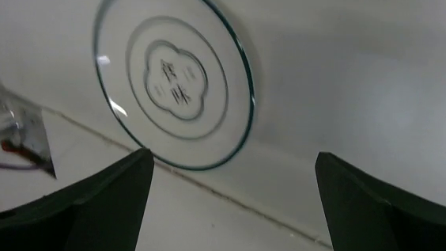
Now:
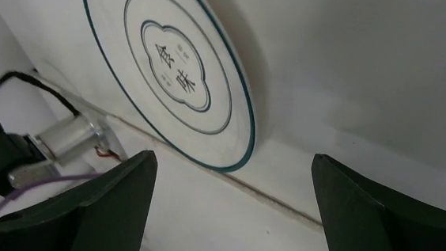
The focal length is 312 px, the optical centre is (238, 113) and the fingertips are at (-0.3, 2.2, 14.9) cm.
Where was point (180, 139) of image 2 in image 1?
[151, 141]
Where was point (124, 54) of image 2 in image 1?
[117, 61]
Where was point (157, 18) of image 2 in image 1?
[175, 42]
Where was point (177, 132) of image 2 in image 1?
[149, 135]
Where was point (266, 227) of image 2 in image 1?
[214, 222]
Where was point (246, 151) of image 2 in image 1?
[227, 154]
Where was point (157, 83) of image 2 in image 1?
[145, 91]
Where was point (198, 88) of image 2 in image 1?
[193, 101]
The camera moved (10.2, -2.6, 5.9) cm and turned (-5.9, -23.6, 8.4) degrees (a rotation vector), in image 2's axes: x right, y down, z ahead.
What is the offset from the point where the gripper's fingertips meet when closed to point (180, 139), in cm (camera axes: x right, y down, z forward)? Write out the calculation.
In image 1: (151, 141)
Lens distortion: small
Without the rotation = (151, 141) rotated by (5.9, 23.6, -8.4) degrees = (284, 111)
Shift in x = 284 − 180 = 104 px
Pixels from centre = 284 − 238 = 46 px
Depth = (focal length × move right − pixels from centre × move ahead) / shift = (312 × 10.2 − 46 × 5.9) / 104 = (3182.4 − 271.4) / 104 = 2911 / 104 = 28.0 cm
Right of the camera = (x − centre x) × depth / focal length = (180 − 238) × 28.0 / 312 = -5.2 cm
Down from the camera = (y − centre y) × depth / focal length = (139 − 113) × 28.0 / 312 = 2.3 cm
From the fingertips = (right, down, depth) − fingertips = (-5.2, 2.3, 28.0) − (-0.3, 2.2, 14.9) = (-4.9, 0.1, 13.1) cm
Would closing now pinch that exact spot? no
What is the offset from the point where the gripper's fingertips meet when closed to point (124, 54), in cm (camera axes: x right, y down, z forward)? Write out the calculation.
In image 1: (117, 61)
Lens distortion: small
Without the rotation = (117, 61) rotated by (5.9, 23.6, -8.4) degrees = (242, 40)
Shift in x = 242 − 124 = 118 px
Pixels from centre = 242 − 238 = 4 px
Depth = (focal length × move right − pixels from centre × move ahead) / shift = (312 × 10.2 − 4 × 5.9) / 118 = (3182.4 − 23.6) / 118 = 3158.8 / 118 = 26.8 cm
Right of the camera = (x − centre x) × depth / focal length = (124 − 238) × 26.8 / 312 = -9.8 cm
Down from the camera = (y − centre y) × depth / focal length = (54 − 113) × 26.8 / 312 = -5.1 cm
From the fingertips = (right, down, depth) − fingertips = (-9.8, -5.1, 26.8) − (-0.3, 2.2, 14.9) = (-9.5, -7.3, 11.9) cm
Would closing now pinch that exact spot? no
